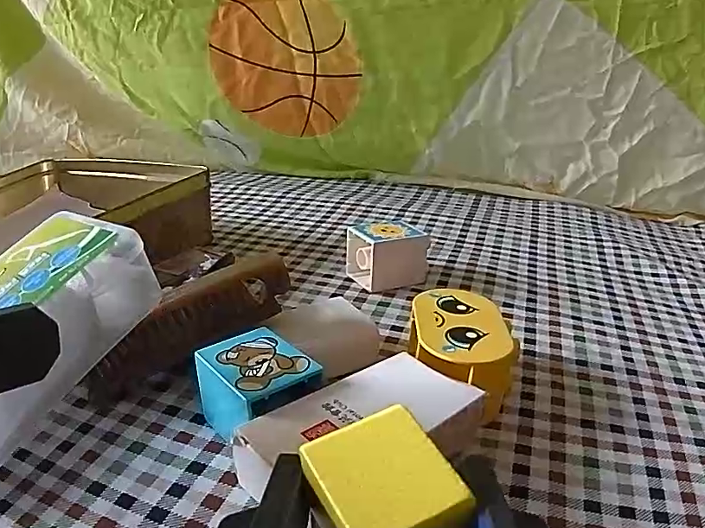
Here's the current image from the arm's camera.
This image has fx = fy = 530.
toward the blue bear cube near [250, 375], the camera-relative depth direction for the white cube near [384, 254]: closer
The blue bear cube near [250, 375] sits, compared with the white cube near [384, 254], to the left in the photo.
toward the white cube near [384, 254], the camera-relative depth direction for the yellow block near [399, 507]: farther
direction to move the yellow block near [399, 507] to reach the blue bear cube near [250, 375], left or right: left
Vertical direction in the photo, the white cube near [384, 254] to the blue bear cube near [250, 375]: down.
